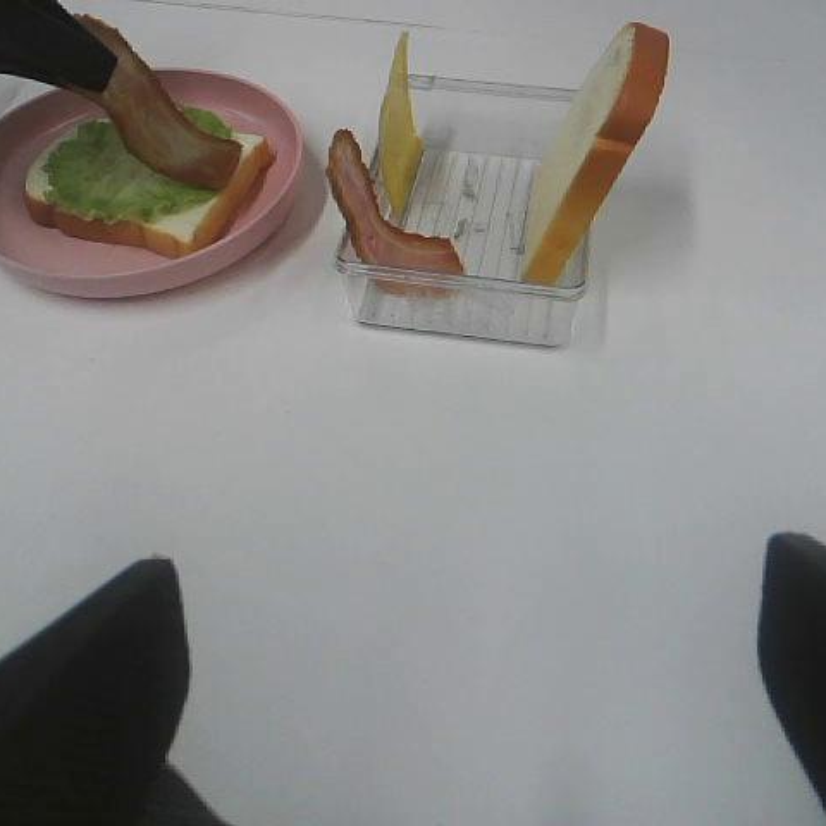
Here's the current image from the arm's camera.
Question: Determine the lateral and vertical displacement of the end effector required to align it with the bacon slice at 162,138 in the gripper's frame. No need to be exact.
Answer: Left: 16 centimeters, up: 3 centimeters

